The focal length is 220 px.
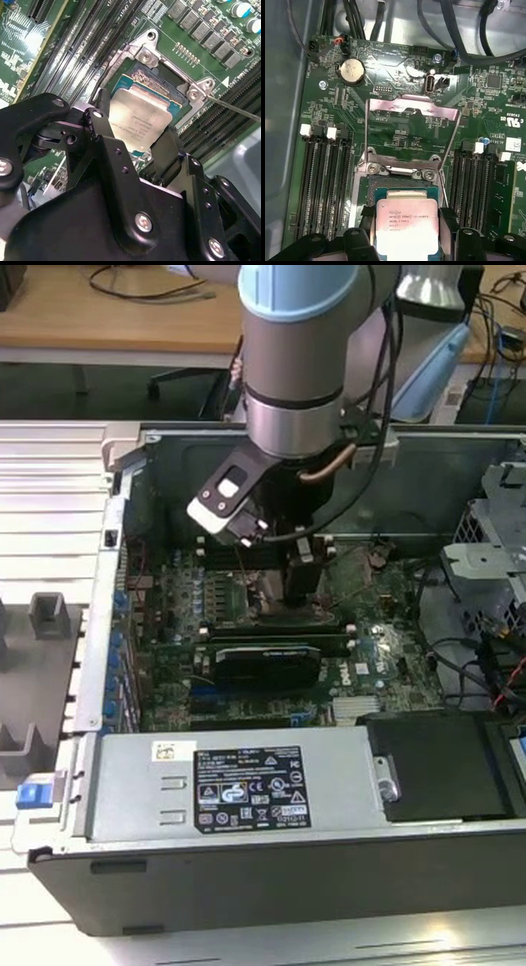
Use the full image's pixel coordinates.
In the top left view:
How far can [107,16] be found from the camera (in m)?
0.139

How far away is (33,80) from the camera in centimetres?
14.4

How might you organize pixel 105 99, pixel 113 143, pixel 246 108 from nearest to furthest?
1. pixel 113 143
2. pixel 105 99
3. pixel 246 108

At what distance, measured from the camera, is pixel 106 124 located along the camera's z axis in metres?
0.107

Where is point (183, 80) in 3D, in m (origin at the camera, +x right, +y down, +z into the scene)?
(0.040, -0.037, 0.163)

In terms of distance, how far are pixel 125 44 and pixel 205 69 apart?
0.202 ft

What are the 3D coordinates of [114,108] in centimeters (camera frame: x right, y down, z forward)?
(-1.0, -1.4, 13.9)

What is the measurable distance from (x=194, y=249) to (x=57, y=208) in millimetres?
44

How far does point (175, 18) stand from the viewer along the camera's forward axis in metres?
0.135

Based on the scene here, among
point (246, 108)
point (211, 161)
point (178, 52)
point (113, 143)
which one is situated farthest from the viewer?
point (211, 161)

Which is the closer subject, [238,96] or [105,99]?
[105,99]

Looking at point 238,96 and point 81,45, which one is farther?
point 238,96

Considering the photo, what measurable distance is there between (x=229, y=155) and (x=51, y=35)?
0.570ft

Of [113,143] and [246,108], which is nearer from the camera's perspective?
[113,143]

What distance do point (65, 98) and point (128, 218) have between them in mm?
131

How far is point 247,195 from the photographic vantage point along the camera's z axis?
165 mm

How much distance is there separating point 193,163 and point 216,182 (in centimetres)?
1.5

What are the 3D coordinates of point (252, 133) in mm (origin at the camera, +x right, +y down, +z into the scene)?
(105, 3, 189)

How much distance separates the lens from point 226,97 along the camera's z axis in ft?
0.558

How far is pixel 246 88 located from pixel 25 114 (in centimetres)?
15.5

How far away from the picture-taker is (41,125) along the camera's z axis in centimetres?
8.8

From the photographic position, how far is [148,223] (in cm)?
6.2

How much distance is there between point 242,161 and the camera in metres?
0.186
